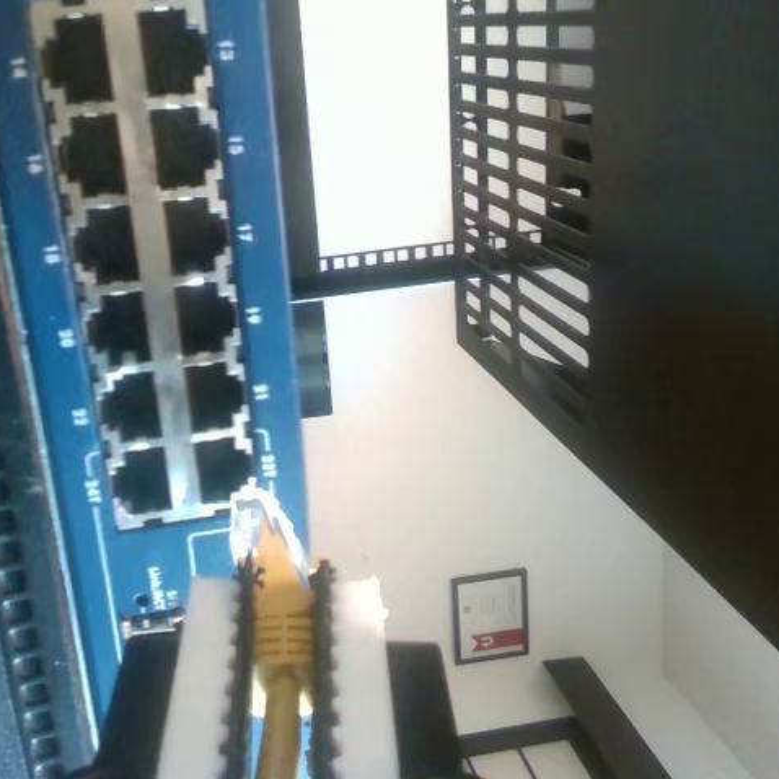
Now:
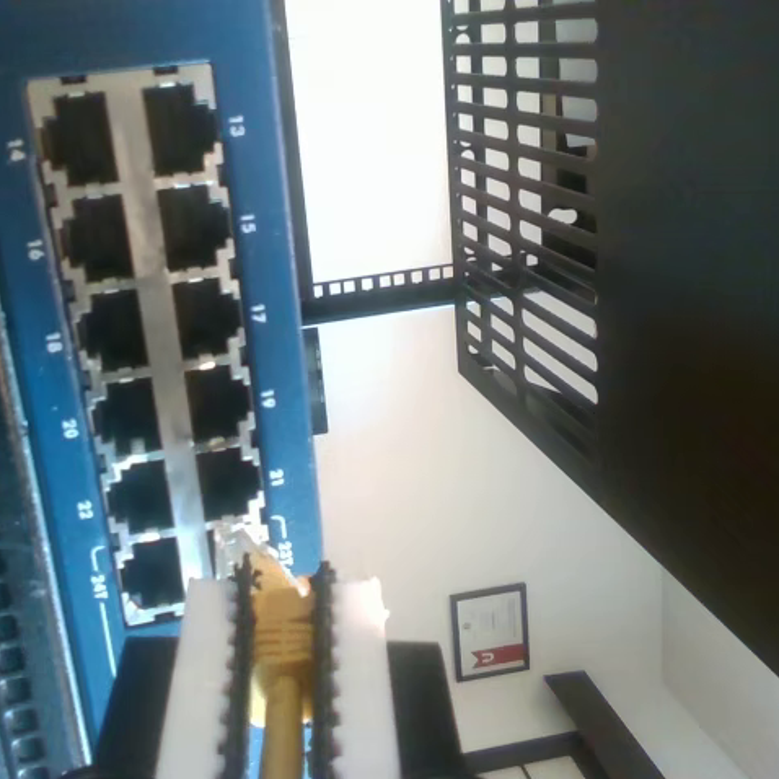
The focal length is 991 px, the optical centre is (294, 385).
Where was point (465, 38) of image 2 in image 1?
[469, 9]
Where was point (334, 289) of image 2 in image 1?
[339, 263]
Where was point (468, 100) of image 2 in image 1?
[471, 70]
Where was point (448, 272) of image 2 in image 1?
[451, 249]
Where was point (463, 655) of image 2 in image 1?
[463, 639]
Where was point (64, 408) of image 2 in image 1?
[61, 318]
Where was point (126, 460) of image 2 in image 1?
[118, 371]
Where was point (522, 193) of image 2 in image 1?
[520, 161]
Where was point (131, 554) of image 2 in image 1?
[122, 462]
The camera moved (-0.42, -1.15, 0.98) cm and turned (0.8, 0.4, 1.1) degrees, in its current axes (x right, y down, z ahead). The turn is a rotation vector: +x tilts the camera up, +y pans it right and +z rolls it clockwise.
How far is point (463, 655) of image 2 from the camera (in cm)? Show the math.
Same point in image 1: (463, 639)
Lens distortion: small
Corrected for the turn = (463, 639) rotated by (-0.8, -0.4, -1.1) degrees = (461, 650)
Shift in y = 650 - 655 = -5 px, too small to triangulate
Estimated depth ≈ 314.6 cm
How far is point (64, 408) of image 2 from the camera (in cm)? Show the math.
Same point in image 1: (61, 318)
Lens distortion: small
Corrected for the turn = (61, 318) rotated by (-0.8, -0.4, -1.1) degrees = (53, 336)
Shift in y = 336 - 408 = -72 px
Pixels from centre = 336 - 385 = -49 px
Depth = (focal length × move down - pixels from centre × move ahead) / shift = (991 × (-1.15) - (-49) × 0.98) / (-72) = (-1139.65 - (-48.02)) / (-72) = -1091.63 / (-72) = 15.2 cm
